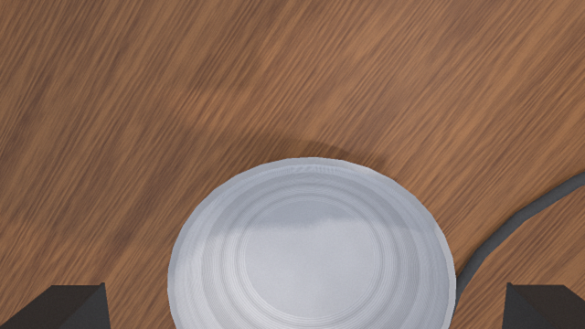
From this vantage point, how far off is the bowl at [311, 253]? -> 19.6 centimeters.
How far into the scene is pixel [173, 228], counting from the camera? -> 20.0 centimeters.
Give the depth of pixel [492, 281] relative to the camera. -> 20.1 centimeters.
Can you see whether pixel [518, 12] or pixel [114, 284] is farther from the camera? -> Pixel [114, 284].
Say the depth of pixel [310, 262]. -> 19.7 centimeters.
